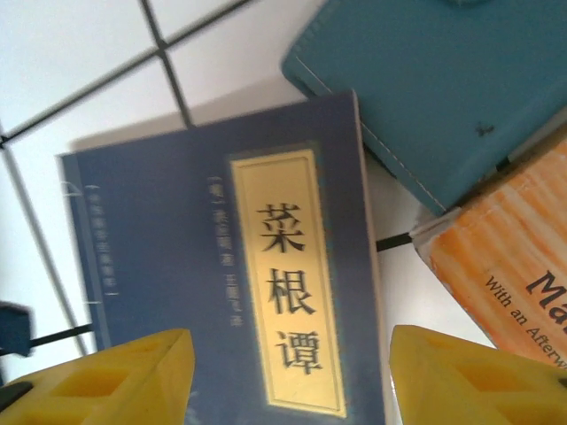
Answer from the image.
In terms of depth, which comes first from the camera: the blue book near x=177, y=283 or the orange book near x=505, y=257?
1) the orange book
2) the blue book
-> 1
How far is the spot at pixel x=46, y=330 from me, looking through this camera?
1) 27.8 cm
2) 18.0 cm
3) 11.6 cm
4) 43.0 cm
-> 2
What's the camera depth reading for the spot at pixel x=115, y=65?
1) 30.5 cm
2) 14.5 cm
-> 2
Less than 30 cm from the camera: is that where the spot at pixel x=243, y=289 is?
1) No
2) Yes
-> 2
